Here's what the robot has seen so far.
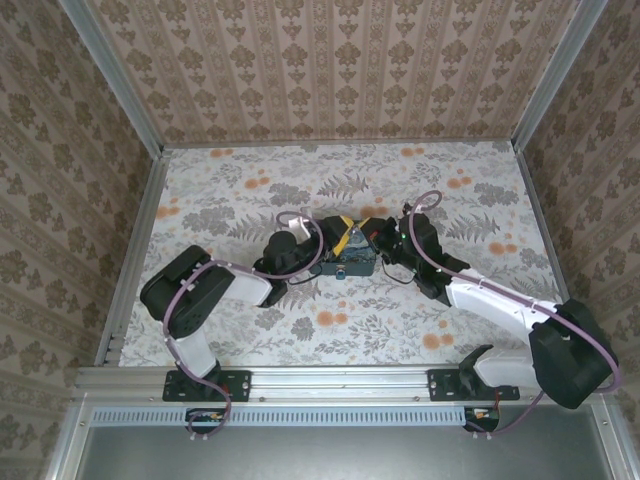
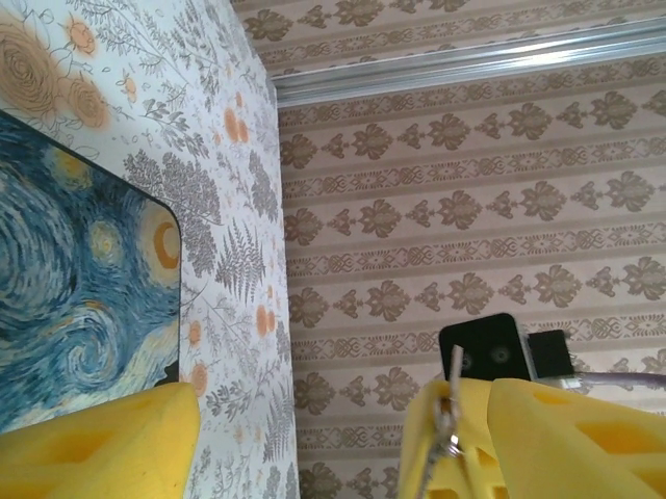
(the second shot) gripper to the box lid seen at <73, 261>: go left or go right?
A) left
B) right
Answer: A
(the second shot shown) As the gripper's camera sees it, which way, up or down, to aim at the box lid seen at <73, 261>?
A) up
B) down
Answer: A
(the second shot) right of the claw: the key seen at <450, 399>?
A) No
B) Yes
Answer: B
